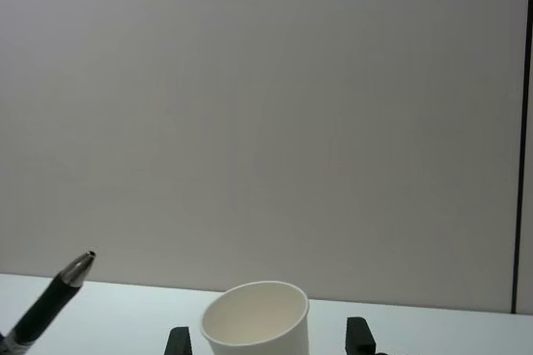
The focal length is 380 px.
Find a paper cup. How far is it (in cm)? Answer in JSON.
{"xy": [254, 326], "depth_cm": 34.7}
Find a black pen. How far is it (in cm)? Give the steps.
Location: (67, 283)
Endpoints: (33, 304), (53, 321)
Apparent size = sqrt((53 - 33)^2 + (321 - 304)^2) = 26 px
Real size ≈ 1.1 cm
Depth = focal length * real size / apparent size = 380 * 1.1 / 26 = 16.1 cm
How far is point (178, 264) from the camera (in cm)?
58.5
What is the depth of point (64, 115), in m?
0.545
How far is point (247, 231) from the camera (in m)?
0.505
